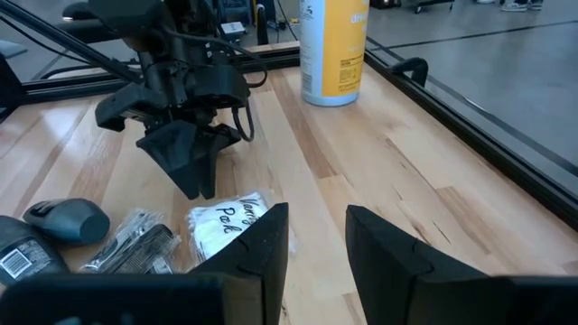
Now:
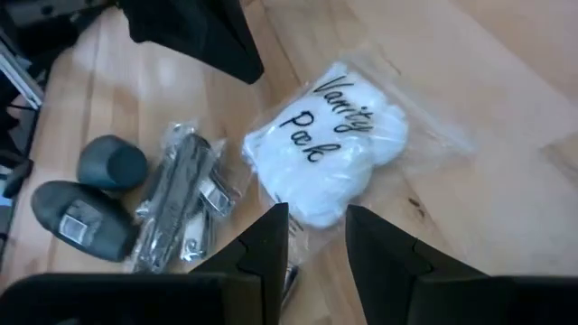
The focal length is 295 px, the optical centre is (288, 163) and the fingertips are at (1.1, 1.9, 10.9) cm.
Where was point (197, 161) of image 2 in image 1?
[159, 242]
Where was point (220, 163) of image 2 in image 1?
[173, 249]
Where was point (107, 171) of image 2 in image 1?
[80, 225]
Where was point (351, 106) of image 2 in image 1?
[254, 214]
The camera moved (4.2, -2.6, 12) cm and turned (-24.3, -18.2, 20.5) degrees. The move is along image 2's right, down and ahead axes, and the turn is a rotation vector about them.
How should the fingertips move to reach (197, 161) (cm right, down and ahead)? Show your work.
In image 1: (159, 242)
Lens distortion: small
Without the rotation = (159, 242) rotated by (24.3, 18.2, -20.5) degrees = (272, 135)
Parallax in x = 272 - 197 = 75 px
Pixels from centre = 272 - 288 = -16 px
Depth = (focal length × move right - pixels from centre × move ahead) / parallax = (295 × 4.2 - (-16) × 12) / 75 = (1239 - (-192)) / 75 = 1431 / 75 = 19.1 cm
Right of the camera = (x - centre x) × depth / focal length = (197 - 288) × 19.1 / 295 = -5.9 cm
Down from the camera = (y - centre y) × depth / focal length = (161 - 163) × 19.1 / 295 = -0.1 cm
From the fingertips = (right, down, depth) - fingertips = (-5.9, -0.1, 19.1) - (1.1, 1.9, 10.9) = (-7.0, -2.0, 8.2) cm
Between the fingers? no
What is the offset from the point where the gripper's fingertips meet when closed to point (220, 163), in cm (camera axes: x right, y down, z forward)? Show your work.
In image 1: (173, 249)
Lens distortion: small
Without the rotation = (173, 249) rotated by (24.3, 18.2, -20.5) degrees = (286, 137)
Parallax in x = 286 - 220 = 66 px
Pixels from centre = 286 - 288 = -2 px
Depth = (focal length × move right - pixels from centre × move ahead) / parallax = (295 × 4.2 - (-2) × 12) / 66 = (1239 - (-24)) / 66 = 1263 / 66 = 19.1 cm
Right of the camera = (x - centre x) × depth / focal length = (220 - 288) × 19.1 / 295 = -4.4 cm
Down from the camera = (y - centre y) × depth / focal length = (163 - 163) × 19.1 / 295 = 0.0 cm
From the fingertips = (right, down, depth) - fingertips = (-4.4, 0.0, 19.1) - (1.1, 1.9, 10.9) = (-5.5, -1.9, 8.2) cm
Between the fingers? no
